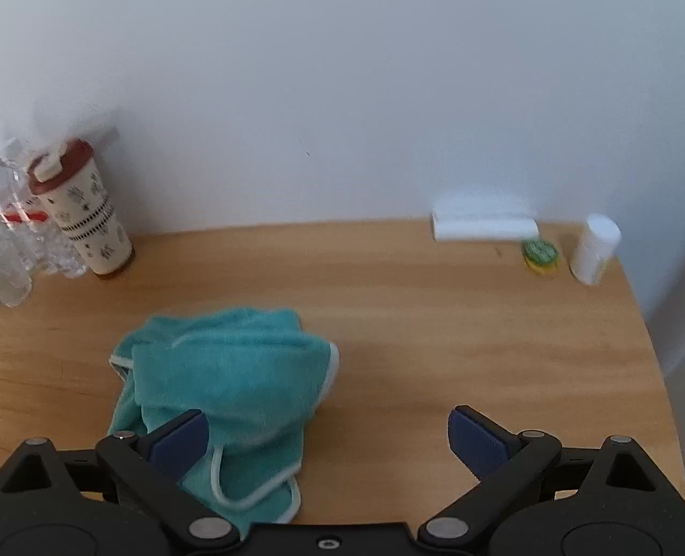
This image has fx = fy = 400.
From the viewpoint of this photo, the spot at column 480, row 353 is 352 mm away.
The distance from the spot at column 152, row 305 to the spot at column 392, row 398 is 298 mm.
Seen from the camera, the spot at column 382, row 365 lies at a depth of 356 mm.
The difference in camera distance, the spot at column 72, row 277 minus the spot at column 76, row 387, is 128 mm.
The offset in depth of the spot at column 152, row 305 relative to the spot at column 392, row 398 is 108 mm.
The distance of the spot at column 64, row 484 from the spot at column 382, row 365 is about 315 mm.
